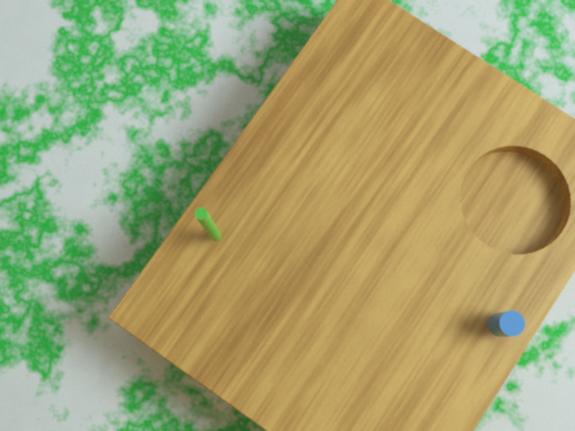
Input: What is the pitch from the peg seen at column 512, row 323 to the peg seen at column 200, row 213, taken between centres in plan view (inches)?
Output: 5
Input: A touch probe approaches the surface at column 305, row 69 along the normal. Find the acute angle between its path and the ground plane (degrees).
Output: 90
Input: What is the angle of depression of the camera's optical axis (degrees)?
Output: 81
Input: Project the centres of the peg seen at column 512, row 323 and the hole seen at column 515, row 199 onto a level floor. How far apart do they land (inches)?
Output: 2
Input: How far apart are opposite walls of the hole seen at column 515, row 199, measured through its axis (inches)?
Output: 2
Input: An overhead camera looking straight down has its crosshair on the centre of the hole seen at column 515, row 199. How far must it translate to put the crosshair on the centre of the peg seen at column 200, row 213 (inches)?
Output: 6
